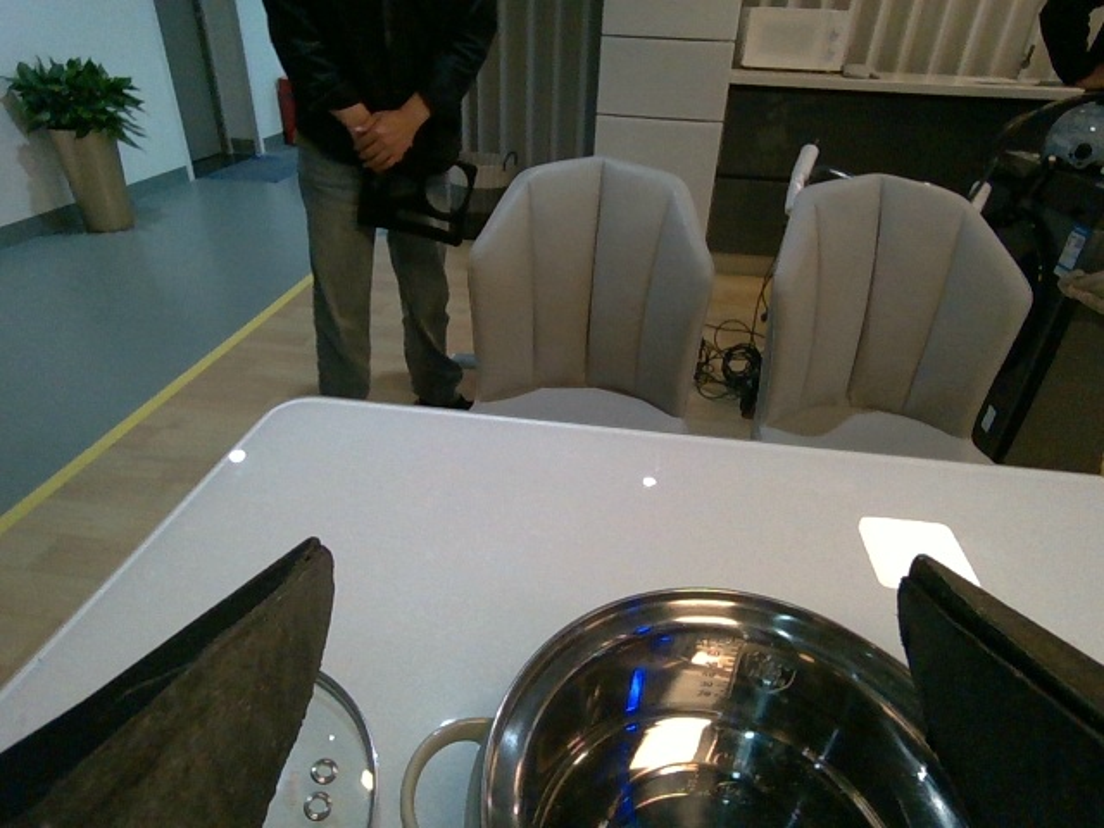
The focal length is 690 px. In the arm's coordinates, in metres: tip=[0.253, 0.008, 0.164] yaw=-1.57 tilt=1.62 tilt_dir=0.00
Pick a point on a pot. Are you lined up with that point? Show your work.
Pot: at (711, 708)
Spot straight below the gripper: below the picture
Error right in the picture ≈ 0.092 m
Error up in the picture ≈ 0.193 m
Picture right, in the arm's axes = (cos(yaw), sin(yaw)) = (cos(-1.57), sin(-1.57)) = (0.001, -1.000)
Picture up, in the arm's axes = (-sin(yaw), cos(yaw)) = (1.000, 0.001)
Move = error right × picture right + error up × picture up = 0.092 × (0.001, -1.000) + 0.193 × (1.000, 0.001) = (0.193, -0.092) m
Target = tip + move = (0.253, 0.008) + (0.193, -0.092) = (0.446, -0.084) m
Length of the move = √(0.193² + (-0.092)²) = 0.214 m
Lined up (within 0.02 m)? 0.214 ≥ 0.02, so no
